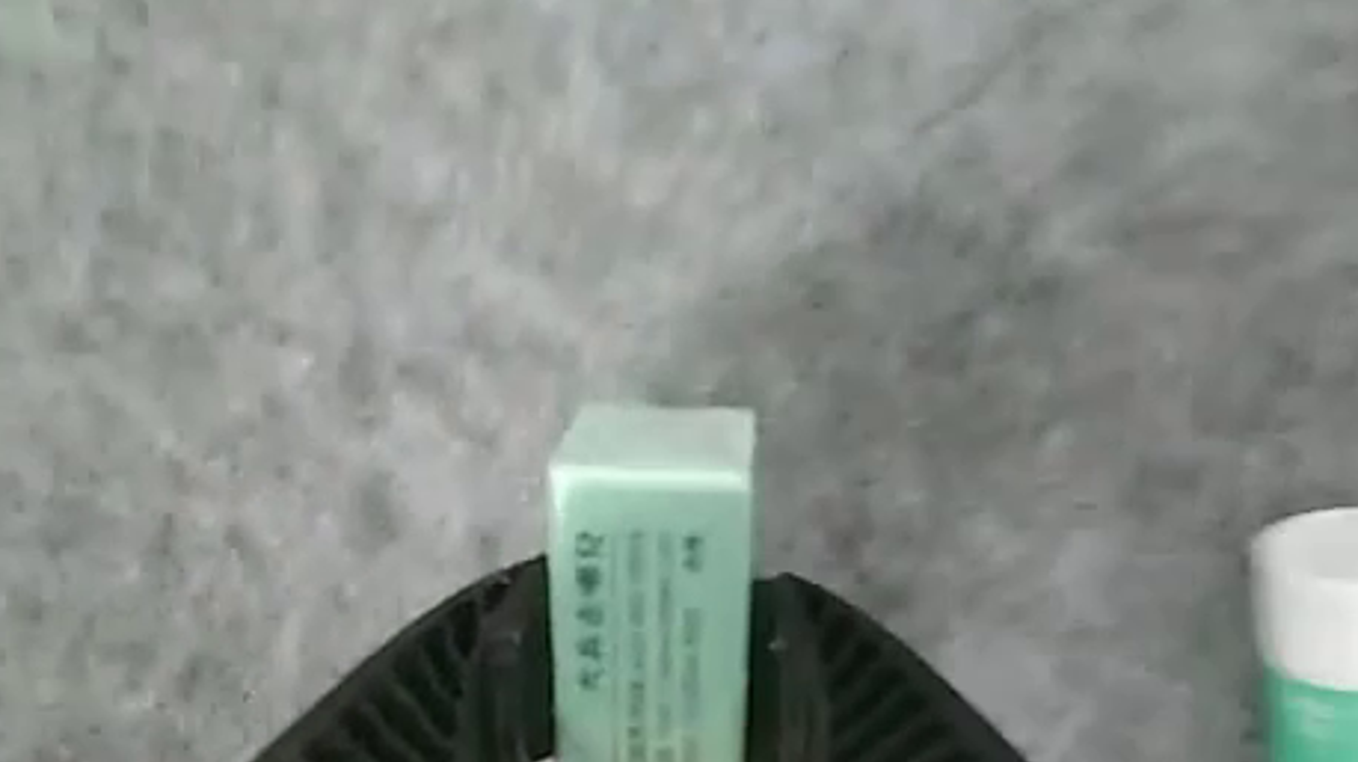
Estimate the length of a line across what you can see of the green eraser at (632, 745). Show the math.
True size ≈ 1.7 cm
Endpoints: (558, 744), (742, 748)
Size in the image = √((742 − 558)² + (748 − 744)²) = 184 px
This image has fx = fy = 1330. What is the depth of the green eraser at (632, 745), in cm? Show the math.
Depth = focal length × true size / size in the image = 1330 × 1.7 / 184 = 12.3 cm
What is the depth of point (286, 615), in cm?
15.1
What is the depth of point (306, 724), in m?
0.102
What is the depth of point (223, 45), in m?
0.134
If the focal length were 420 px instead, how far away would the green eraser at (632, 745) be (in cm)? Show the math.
Depth = focal length × true size / size in the image = 420 × 1.7 / 184 = 3.9 cm
